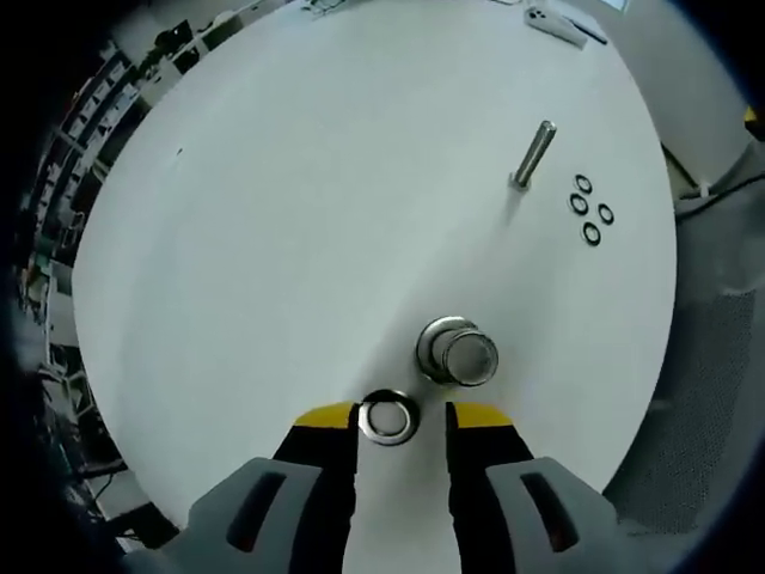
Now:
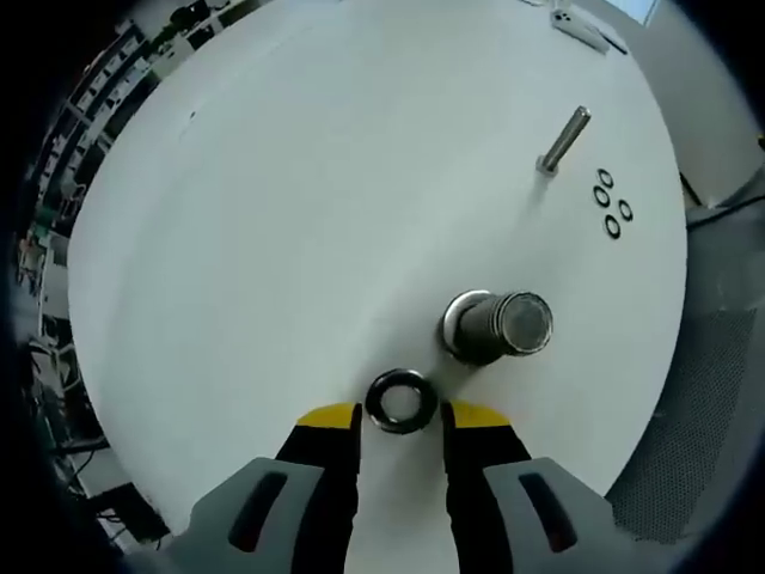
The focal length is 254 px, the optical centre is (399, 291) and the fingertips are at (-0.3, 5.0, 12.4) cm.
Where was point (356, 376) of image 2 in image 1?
[350, 388]
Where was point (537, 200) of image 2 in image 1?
[510, 216]
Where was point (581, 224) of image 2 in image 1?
[558, 234]
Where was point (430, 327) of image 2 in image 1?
[410, 349]
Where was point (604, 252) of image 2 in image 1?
[583, 261]
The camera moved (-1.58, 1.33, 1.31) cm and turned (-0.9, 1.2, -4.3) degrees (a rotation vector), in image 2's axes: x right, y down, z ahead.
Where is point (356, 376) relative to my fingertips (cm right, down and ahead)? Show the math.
In image 1: (350, 388)
Lens distortion: too large to triangulate
Depth ≈ 12.9 cm
Right of the camera ≈ -2.3 cm
Down from the camera ≈ 4.5 cm
Offset = (right, down, depth) - fingertips = (-2.3, 4.5, 12.9) - (-0.3, 5.0, 12.4) = (-2.0, -0.5, 0.5) cm
Between the fingers? maybe
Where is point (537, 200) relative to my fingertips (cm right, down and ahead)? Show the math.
In image 1: (510, 216)
Lens distortion: too large to triangulate
Depth ≈ 14.1 cm
Right of the camera ≈ 9.0 cm
Down from the camera ≈ -6.0 cm
Offset = (right, down, depth) - fingertips = (9.0, -6.0, 14.1) - (-0.3, 5.0, 12.4) = (9.3, -11.0, 1.7) cm
Between the fingers? no
